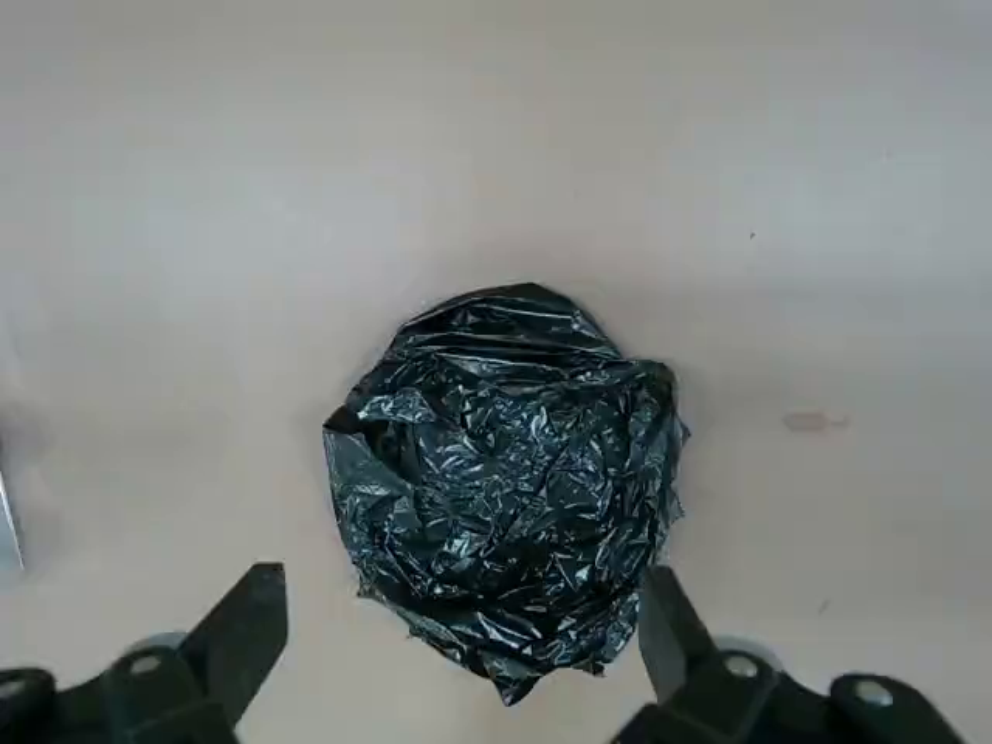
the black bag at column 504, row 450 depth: 0.574 metres
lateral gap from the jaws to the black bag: 0.007 metres to the right
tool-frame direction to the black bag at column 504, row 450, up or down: down
